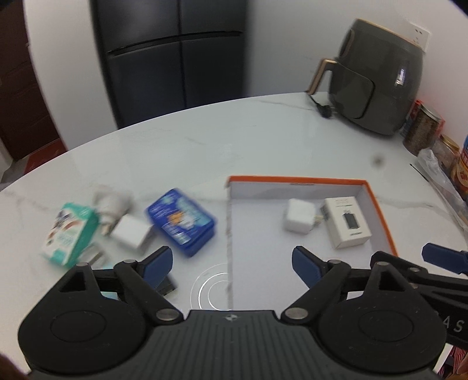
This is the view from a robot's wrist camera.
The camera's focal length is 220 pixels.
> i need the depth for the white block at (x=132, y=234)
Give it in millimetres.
Somewhere near 268 millimetres.
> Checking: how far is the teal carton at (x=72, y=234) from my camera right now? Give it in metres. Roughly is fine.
About 0.25 metres from the camera.
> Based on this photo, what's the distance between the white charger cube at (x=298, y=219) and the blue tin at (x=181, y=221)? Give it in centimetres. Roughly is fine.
Looks like 15 centimetres.
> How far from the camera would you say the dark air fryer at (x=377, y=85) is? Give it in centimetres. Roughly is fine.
That's 39 centimetres.
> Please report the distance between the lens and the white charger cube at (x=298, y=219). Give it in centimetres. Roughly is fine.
29 centimetres.
